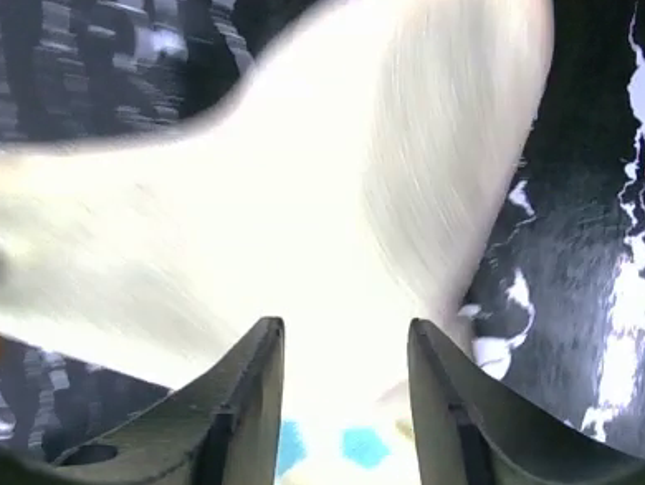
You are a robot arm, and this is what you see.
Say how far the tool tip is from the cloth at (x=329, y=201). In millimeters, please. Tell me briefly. Close to 87 millimetres.
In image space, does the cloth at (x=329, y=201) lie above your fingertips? Yes.
